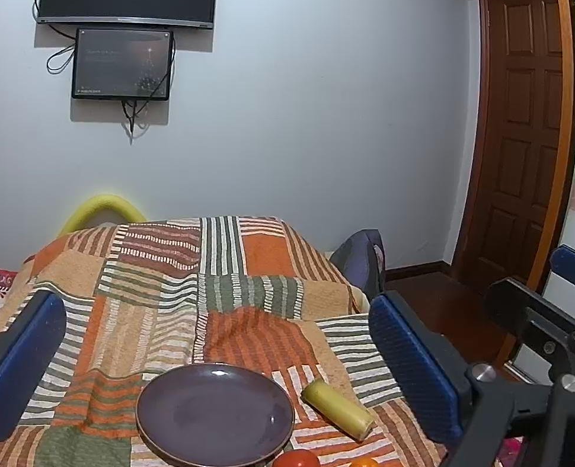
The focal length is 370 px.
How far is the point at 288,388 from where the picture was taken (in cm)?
47.6

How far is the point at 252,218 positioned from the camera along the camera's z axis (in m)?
1.005

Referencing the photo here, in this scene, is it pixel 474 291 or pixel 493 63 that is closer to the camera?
pixel 493 63

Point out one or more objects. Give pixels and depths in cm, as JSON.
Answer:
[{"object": "empty plate", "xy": [215, 414], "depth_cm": 41.5}, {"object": "bed", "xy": [217, 274], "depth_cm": 75.2}]

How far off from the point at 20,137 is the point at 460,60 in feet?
8.001

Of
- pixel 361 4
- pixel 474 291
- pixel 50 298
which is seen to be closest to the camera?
pixel 50 298

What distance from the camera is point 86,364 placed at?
1.475 feet

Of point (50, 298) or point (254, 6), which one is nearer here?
point (50, 298)

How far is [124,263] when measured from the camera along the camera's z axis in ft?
2.216

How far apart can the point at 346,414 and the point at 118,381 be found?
0.305m

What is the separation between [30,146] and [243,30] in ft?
3.387

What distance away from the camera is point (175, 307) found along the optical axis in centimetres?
63.2

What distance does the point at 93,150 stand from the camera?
1296 millimetres

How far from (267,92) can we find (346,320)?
1169mm

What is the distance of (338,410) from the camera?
42.3 cm

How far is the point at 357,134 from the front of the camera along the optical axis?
5.832 feet

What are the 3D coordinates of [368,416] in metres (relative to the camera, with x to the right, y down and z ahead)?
(0.109, 0.227, 0.407)

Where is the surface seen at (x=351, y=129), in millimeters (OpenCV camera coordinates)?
(332, -506, 1751)
